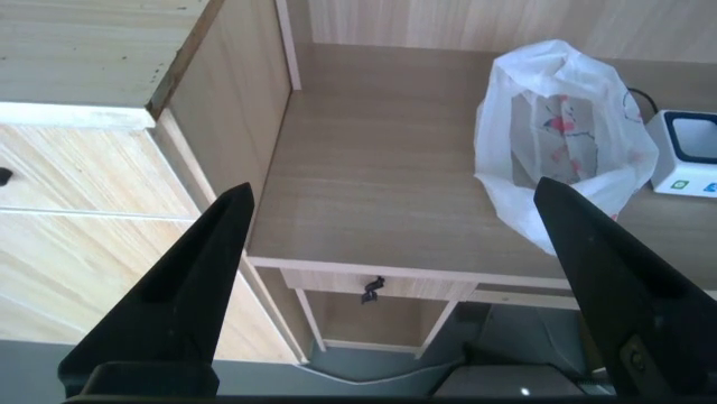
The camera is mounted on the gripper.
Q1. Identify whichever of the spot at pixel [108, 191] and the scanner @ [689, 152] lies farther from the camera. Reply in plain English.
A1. Of the spot at pixel [108, 191] and the scanner @ [689, 152], the more distant from the viewpoint is the scanner @ [689, 152].

